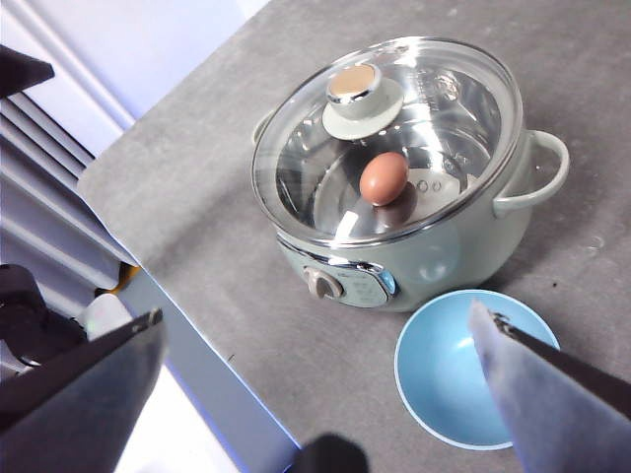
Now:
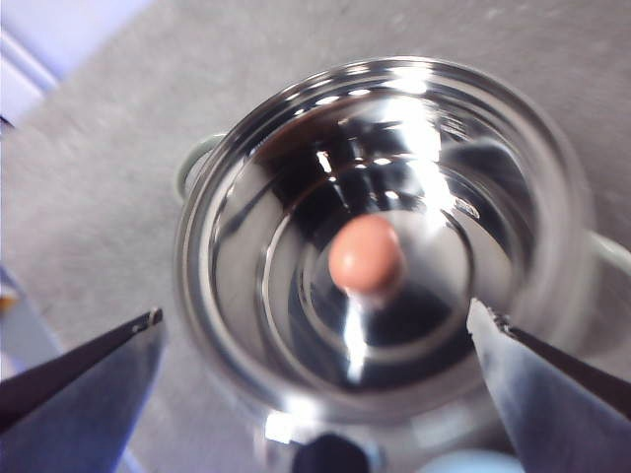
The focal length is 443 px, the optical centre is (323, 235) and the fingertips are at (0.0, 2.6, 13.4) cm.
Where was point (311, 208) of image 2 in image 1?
[350, 161]
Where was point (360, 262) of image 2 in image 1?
[380, 181]
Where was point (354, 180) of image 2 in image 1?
[379, 142]
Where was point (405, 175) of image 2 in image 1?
[413, 135]
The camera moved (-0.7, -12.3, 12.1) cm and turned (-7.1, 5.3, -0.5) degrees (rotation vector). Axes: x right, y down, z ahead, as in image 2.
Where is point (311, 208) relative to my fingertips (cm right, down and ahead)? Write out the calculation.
In image 1: (350, 161)
Lens distortion: small
Without the rotation = (350, 161) rotated by (7.1, -5.3, 0.5) degrees = (310, 103)
Parallax in y = 103 - 208 = -105 px
Pixels from centre = 103 - 235 = -132 px
Depth = (focal length * move down - pixels from centre * move ahead) / parallax = (443 * (-12.3) - (-132) * 12.1) / (-105) = (-5448.9 - (-1597.2)) / (-105) = -3851.7 / (-105) = 36.7 cm
Right of the camera = (x - centre x) * depth / focal length = (311 - 323) * 36.7 / 443 = -1.0 cm
Down from the camera = (y - centre y) * depth / focal length = (208 - 235) * 36.7 / 443 = -2.2 cm
From the fingertips = (right, down, depth) - fingertips = (-1.0, -2.2, 36.7) - (0.0, 2.6, 13.4) = (-1.0, -4.8, 23.3) cm
Is that point where the fingertips would close? no
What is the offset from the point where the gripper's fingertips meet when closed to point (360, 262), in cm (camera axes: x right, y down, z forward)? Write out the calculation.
In image 1: (380, 181)
Lens distortion: small
Without the rotation = (380, 181) rotated by (7.1, -5.3, 0.5) degrees = (340, 125)
Parallax in y = 125 - 262 = -137 px
Pixels from centre = 125 - 235 = -110 px
Depth = (focal length * move down - pixels from centre * move ahead) / parallax = (443 * (-12.3) - (-110) * 12.1) / (-137) = (-5448.9 - (-1331)) / (-137) = -4117.9 / (-137) = 30.1 cm
Right of the camera = (x - centre x) * depth / focal length = (360 - 323) * 30.1 / 443 = 2.5 cm
Down from the camera = (y - centre y) * depth / focal length = (262 - 235) * 30.1 / 443 = 1.8 cm
From the fingertips = (right, down, depth) - fingertips = (2.5, 1.8, 30.1) - (0.0, 2.6, 13.4) = (2.5, -0.8, 16.7) cm
Is that point where the fingertips would close? no
